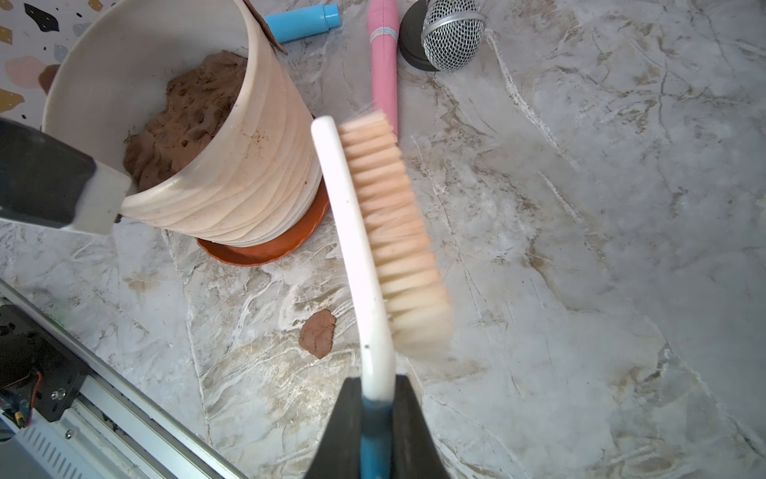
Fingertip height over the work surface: 8.3 in
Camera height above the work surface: 12.4 in
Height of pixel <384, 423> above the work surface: 9.1 in
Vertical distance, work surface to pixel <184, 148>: 4.8 in
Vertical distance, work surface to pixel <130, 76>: 5.6 in
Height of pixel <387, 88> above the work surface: 1.1 in
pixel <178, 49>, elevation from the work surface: 5.1 in
